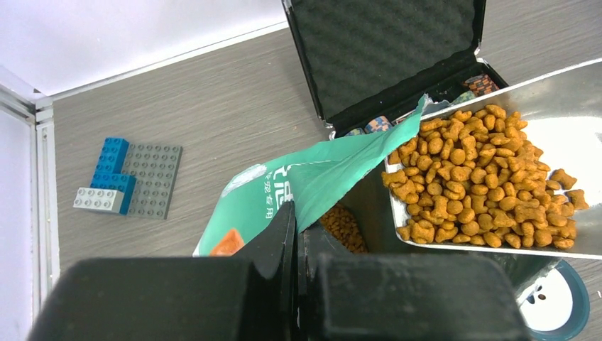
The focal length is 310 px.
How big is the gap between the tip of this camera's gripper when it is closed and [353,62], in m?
0.357

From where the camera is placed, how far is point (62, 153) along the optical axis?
21.74 inches

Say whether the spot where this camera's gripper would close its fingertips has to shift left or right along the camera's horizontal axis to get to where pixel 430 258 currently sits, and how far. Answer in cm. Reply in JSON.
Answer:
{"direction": "right", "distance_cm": 1.7}

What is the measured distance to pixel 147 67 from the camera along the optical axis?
60.3cm

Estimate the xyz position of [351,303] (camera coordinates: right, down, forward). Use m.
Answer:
(0.005, 0.013, 0.031)

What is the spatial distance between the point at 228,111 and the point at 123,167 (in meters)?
0.204

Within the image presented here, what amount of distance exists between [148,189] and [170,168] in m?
0.049

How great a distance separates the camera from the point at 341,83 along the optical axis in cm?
46.2

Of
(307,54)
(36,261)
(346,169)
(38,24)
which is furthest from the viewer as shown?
(36,261)

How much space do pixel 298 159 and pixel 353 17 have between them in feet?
1.066

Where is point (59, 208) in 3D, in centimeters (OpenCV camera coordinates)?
(-41.0, 6.3, 51.7)

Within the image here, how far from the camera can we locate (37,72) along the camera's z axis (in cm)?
56.0

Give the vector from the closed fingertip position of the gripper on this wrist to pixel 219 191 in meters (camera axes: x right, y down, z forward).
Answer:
(-0.131, 0.015, 0.358)

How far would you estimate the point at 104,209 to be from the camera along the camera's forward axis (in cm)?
46.0

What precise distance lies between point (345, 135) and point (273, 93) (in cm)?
16.8

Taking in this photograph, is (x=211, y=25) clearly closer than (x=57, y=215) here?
No

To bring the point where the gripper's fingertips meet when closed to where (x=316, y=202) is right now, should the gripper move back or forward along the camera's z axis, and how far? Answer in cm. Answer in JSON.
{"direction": "back", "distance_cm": 2.8}

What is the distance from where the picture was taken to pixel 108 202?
46.0 cm

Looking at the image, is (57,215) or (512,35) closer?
(57,215)

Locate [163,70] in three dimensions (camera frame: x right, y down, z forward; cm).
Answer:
(-26.9, -19.7, 59.8)

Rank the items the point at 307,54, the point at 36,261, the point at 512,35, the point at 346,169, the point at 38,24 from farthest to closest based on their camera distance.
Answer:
the point at 512,35
the point at 36,261
the point at 38,24
the point at 307,54
the point at 346,169

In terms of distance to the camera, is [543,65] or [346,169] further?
[543,65]

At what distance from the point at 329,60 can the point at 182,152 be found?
0.296 m

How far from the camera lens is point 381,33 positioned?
440 millimetres

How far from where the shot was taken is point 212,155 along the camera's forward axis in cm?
52.9

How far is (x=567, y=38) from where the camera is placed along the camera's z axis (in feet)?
1.829

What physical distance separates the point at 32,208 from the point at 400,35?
2.296ft
